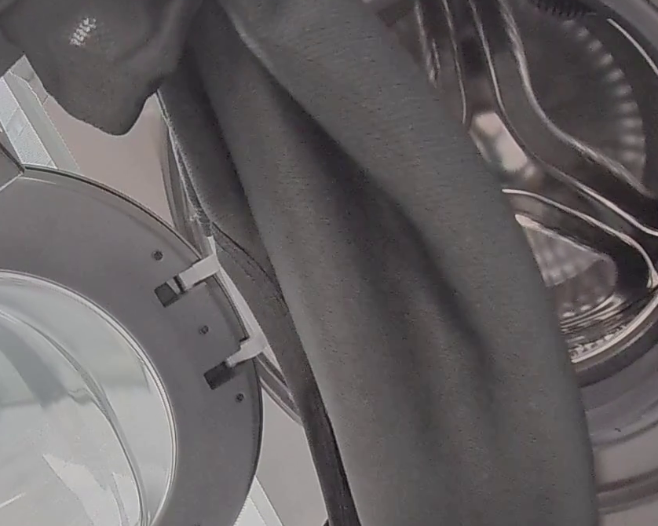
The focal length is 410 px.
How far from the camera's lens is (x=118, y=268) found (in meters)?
0.268

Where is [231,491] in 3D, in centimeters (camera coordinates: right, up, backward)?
(-7.4, -19.4, -30.7)

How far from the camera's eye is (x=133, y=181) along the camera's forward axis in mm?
332

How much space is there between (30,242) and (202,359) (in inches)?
6.15

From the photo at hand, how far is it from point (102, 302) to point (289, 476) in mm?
280

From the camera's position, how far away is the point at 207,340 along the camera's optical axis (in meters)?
0.298

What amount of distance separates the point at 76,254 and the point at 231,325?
13.0 centimetres

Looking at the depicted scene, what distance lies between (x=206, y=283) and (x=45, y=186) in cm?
14.0

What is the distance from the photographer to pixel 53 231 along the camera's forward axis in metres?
0.246

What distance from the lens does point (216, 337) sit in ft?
0.989

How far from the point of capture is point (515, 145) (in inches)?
19.03

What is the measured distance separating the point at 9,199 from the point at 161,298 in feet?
0.439

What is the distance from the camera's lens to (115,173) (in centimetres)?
33.5

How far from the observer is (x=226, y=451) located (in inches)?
11.98

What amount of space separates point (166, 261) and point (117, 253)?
37 millimetres

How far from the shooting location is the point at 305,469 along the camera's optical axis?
15.43 inches

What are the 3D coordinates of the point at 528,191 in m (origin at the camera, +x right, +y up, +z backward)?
(0.234, 0.090, -0.499)

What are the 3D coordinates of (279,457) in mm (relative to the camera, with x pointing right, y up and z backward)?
(-44, -202, -401)
